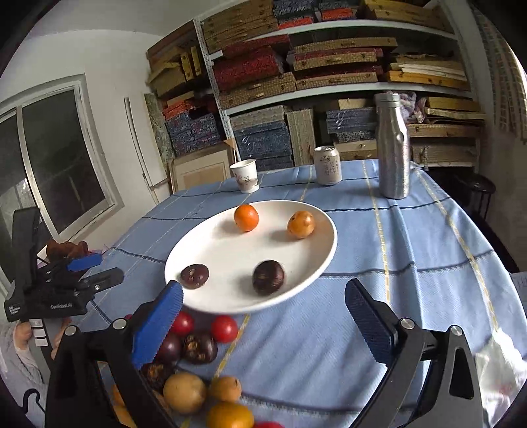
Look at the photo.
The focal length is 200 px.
grip width for the dark purple-brown fruit located at x=267, y=275 - 39 mm
farthest of the small red tomato located at x=224, y=329 and the dark purple-brown fruit located at x=267, y=275 - The dark purple-brown fruit
the white paper cup range from camera - 528 mm
3D distance between the tall silver bottle located at x=392, y=137 and the small red tomato located at x=224, y=329 - 402 mm
